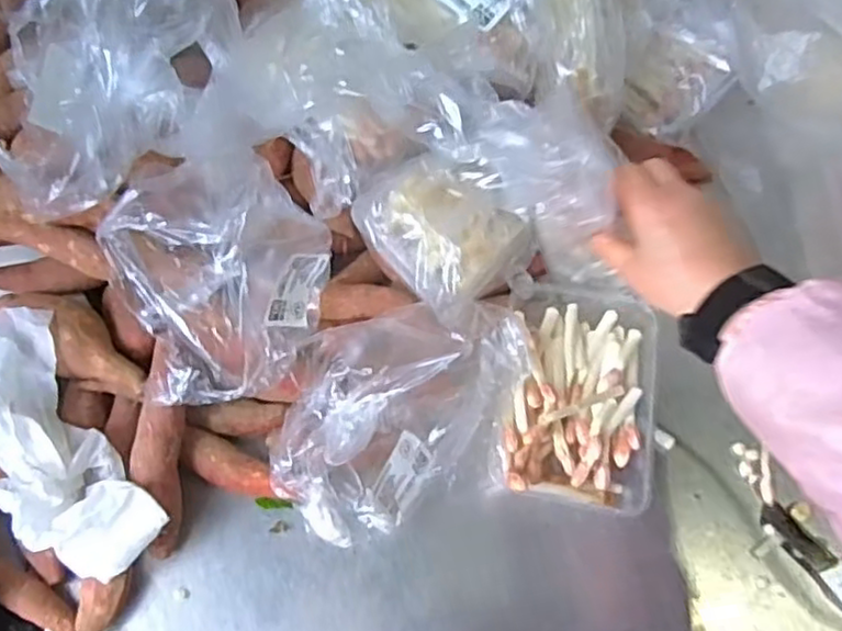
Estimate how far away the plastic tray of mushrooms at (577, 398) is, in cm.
56.6
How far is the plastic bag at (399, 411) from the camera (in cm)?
52.2
